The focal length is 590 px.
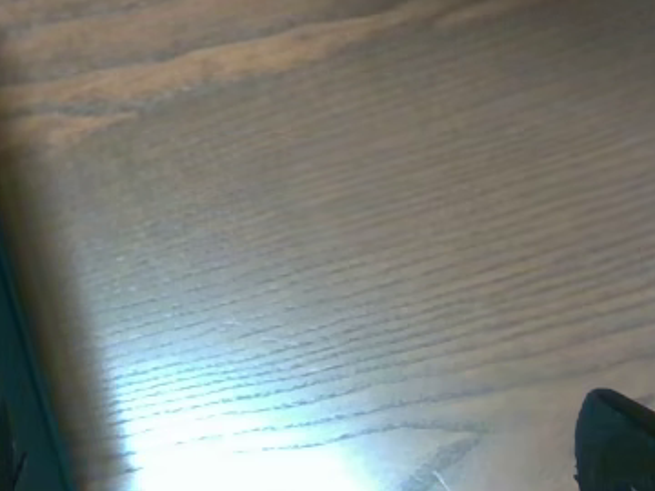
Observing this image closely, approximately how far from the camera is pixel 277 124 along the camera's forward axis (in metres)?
0.261

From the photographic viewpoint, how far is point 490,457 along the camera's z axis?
0.900 feet

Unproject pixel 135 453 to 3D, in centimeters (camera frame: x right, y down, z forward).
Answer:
(-9.0, 9.8, 27.4)

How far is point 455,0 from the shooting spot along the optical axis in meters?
0.257

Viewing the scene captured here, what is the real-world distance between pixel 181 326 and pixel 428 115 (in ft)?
0.480

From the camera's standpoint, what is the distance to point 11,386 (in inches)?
9.83

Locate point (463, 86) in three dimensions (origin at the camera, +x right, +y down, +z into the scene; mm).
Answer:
(59, -70, 260)

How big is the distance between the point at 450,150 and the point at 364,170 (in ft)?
0.126

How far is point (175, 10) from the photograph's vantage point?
25.7cm

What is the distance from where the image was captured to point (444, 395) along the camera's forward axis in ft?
0.892

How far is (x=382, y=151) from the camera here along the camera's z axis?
0.263 m

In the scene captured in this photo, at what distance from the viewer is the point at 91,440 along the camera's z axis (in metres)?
0.274

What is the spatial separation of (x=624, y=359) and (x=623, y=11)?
151 millimetres

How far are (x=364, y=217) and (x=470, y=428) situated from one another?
4.19 inches

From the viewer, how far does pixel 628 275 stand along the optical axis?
0.877 feet

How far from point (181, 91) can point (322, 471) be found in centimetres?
18.5

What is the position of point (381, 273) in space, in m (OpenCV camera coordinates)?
(0.024, 0.012, 0.267)

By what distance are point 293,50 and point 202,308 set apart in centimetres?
12.3
